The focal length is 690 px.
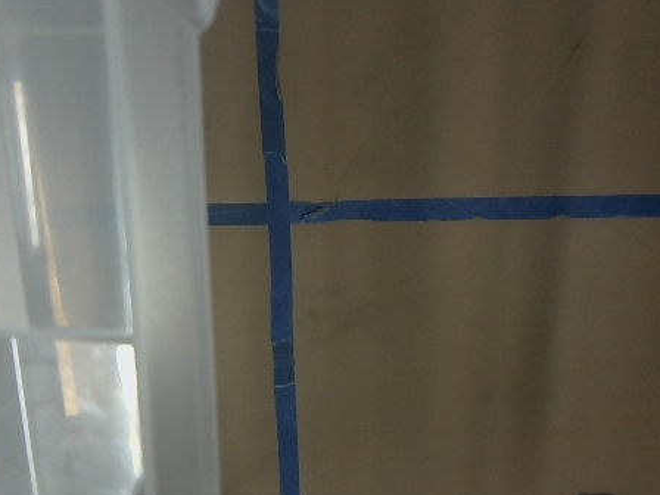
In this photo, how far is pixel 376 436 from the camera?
33.2cm

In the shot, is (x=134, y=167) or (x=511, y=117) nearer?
(x=134, y=167)

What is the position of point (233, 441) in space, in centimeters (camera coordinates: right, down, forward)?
(-4.8, 9.6, 33.5)

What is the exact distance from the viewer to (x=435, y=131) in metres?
0.290

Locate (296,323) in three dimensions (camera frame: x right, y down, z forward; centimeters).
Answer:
(-1.5, 3.5, 31.7)

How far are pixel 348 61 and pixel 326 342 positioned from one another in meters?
0.126

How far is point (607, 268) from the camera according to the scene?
30.4 centimetres

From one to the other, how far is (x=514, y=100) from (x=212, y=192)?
13.3 centimetres

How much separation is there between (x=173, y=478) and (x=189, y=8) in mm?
86

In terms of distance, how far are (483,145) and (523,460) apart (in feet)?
0.508

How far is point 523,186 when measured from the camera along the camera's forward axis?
29.5 cm

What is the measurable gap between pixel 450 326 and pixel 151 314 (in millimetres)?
211

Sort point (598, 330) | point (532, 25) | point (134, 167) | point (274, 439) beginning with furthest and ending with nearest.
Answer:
point (274, 439)
point (598, 330)
point (532, 25)
point (134, 167)

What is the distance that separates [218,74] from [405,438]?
7.47 inches

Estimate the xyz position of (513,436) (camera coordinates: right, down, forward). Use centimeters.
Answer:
(8.8, 9.1, 32.9)

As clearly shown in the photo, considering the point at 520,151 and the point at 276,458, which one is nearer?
the point at 520,151

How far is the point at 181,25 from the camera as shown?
11.5 cm

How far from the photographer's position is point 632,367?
1.037ft

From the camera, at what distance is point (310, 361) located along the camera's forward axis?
32.2 centimetres

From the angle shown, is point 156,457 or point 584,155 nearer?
point 156,457

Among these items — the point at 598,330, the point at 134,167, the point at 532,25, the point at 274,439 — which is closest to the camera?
the point at 134,167

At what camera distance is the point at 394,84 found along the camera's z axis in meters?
0.286

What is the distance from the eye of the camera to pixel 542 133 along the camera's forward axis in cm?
28.9
